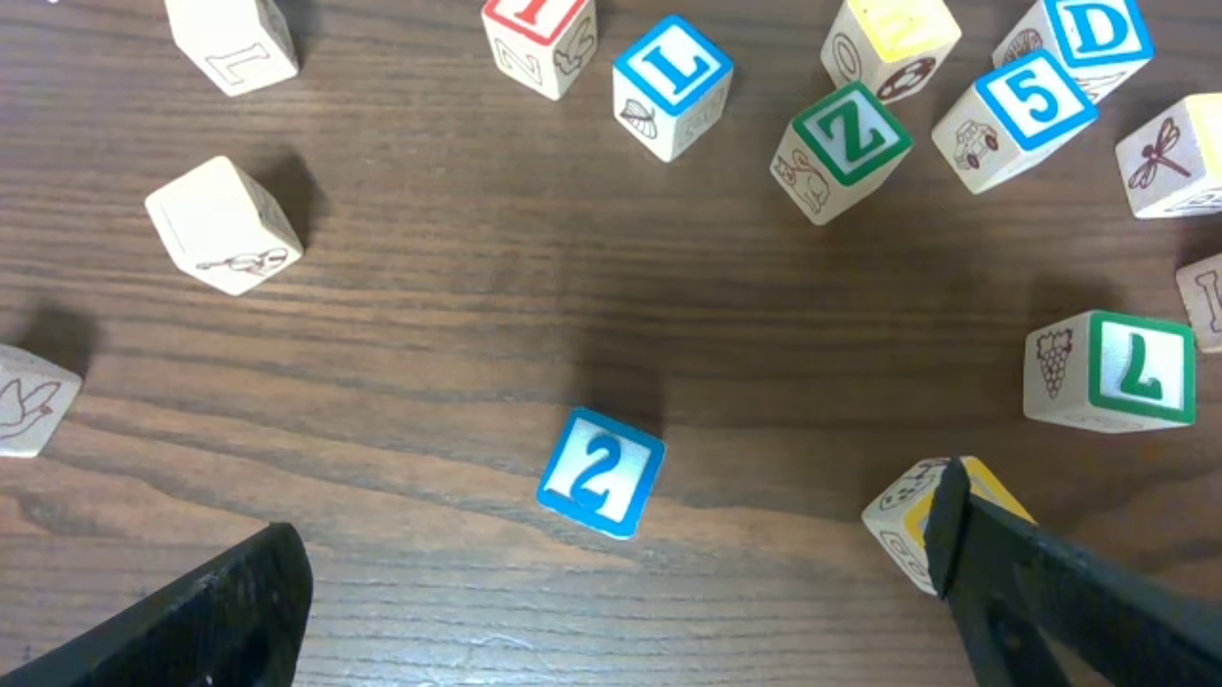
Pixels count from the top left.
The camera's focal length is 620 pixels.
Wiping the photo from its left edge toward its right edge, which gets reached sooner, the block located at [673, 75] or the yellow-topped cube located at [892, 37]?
The block

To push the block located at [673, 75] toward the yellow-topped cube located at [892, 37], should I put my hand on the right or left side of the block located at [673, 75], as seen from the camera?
Left

